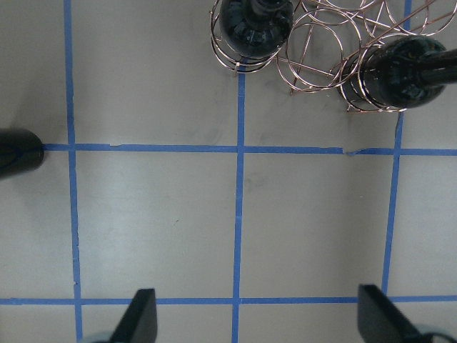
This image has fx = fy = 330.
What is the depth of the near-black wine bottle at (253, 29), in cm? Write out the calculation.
Real size ≈ 6.7 cm
Edges: (221, 29), (290, 29)
Size in pixels = 290 - 221 = 69 px
Depth = focal length · real size / size in pixels = 330 · 6.7 / 69 = 32.0 cm
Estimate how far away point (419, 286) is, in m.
0.530
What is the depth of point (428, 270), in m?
0.527
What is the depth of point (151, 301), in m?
0.136
